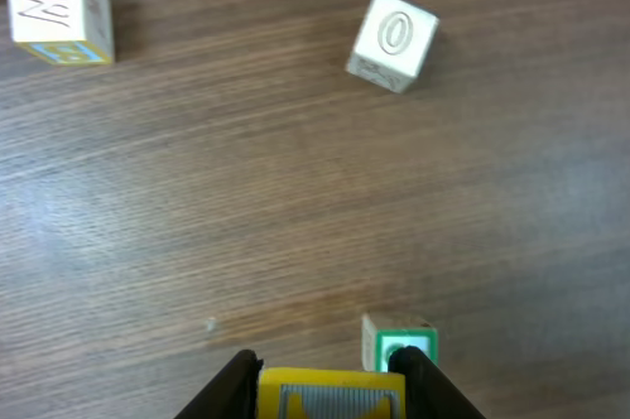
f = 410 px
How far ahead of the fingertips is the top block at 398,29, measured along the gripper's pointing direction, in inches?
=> 5.1 in along the approach axis.
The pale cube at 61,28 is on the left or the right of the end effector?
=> Left!
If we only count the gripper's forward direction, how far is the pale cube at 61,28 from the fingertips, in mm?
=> Close to 118 mm.
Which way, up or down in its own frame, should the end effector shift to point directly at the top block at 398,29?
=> Move up.
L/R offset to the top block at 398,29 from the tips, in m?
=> 0.031 m to the right, roughly.
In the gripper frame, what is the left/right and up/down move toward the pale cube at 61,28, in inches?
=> You'd move 4.4 in to the left and 2.8 in up.
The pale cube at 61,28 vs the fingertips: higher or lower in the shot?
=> In the shot, the pale cube at 61,28 appears higher than the fingertips.
